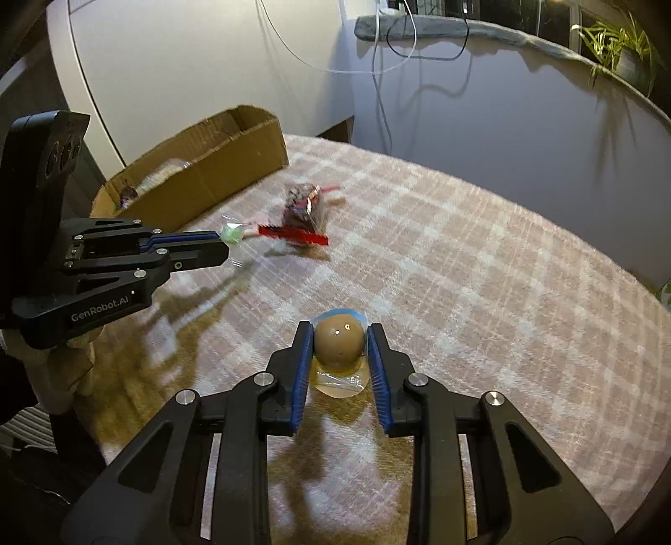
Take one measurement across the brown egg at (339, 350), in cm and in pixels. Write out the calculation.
Real size ≈ 2.8 cm
Endpoints: (339, 314), (339, 372)
Apparent size = 372 - 314 = 58 px
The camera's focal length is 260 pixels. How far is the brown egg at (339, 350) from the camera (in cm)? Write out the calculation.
Depth = focal length * real size / apparent size = 260 * 2.8 / 58 = 12.6 cm
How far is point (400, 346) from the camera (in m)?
0.148
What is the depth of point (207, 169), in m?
0.229
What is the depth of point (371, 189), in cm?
24.2
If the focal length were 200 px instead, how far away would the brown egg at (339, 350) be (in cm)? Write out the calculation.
Depth = focal length * real size / apparent size = 200 * 2.8 / 58 = 9.7 cm
